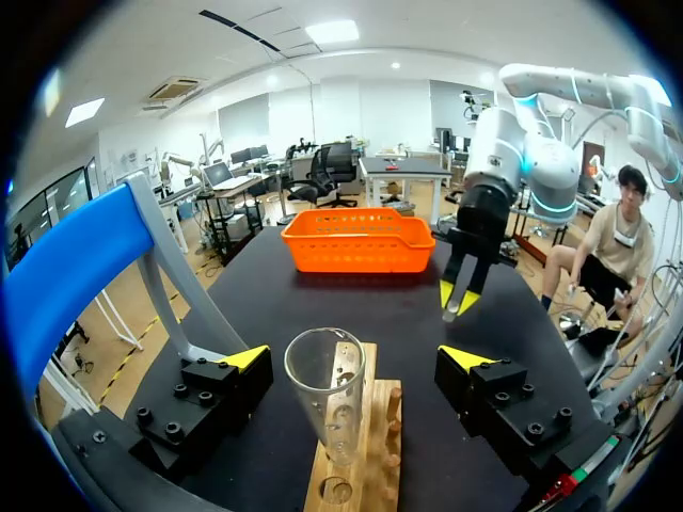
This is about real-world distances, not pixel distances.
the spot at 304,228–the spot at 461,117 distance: 17.6 ft
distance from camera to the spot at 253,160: 15.8 ft
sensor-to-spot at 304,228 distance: 1.7 ft
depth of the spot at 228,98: 11.7 ft
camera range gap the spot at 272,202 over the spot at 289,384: 11.6 ft
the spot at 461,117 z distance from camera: 12.7 ft
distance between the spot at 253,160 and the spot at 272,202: 6.8 ft
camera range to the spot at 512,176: 0.8 ft
